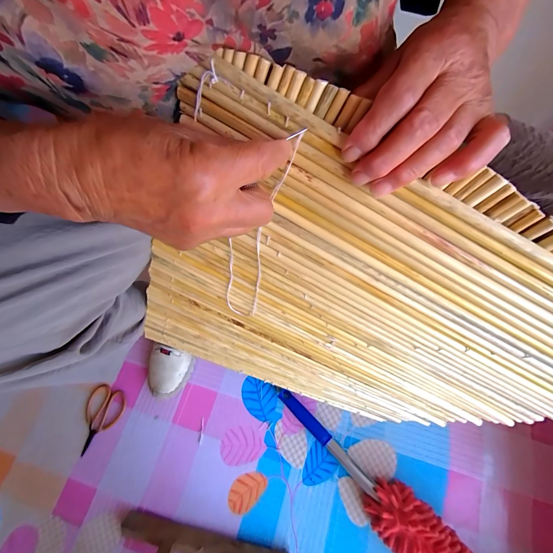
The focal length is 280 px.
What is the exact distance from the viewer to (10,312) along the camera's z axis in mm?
233

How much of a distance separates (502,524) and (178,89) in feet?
2.386

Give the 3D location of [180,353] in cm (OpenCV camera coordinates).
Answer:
(-18.2, 14.5, 52.5)

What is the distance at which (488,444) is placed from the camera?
0.487 meters

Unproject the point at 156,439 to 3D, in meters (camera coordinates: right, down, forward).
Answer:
(-0.224, 0.304, 0.519)

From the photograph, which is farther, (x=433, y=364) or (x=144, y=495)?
(x=144, y=495)

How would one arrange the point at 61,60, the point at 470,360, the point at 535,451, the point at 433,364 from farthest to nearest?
the point at 535,451 > the point at 433,364 > the point at 470,360 > the point at 61,60

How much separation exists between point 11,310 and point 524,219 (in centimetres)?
39.3

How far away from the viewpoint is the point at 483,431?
49.0cm

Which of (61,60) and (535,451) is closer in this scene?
(61,60)

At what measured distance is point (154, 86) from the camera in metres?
0.179

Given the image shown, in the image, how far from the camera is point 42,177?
146mm

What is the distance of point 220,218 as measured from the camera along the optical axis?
6.31 inches

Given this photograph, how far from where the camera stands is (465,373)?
0.974 ft

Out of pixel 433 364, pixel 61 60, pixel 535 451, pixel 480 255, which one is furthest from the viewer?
pixel 535 451

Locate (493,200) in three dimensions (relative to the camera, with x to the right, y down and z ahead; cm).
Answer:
(14.1, -4.9, 18.0)

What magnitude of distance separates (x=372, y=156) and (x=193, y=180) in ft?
0.352

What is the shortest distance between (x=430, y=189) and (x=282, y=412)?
48.1 cm

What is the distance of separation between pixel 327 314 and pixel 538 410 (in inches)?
9.52

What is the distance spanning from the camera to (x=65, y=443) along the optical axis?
0.521 m

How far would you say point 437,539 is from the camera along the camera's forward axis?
1.327 feet

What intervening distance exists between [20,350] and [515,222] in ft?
1.347
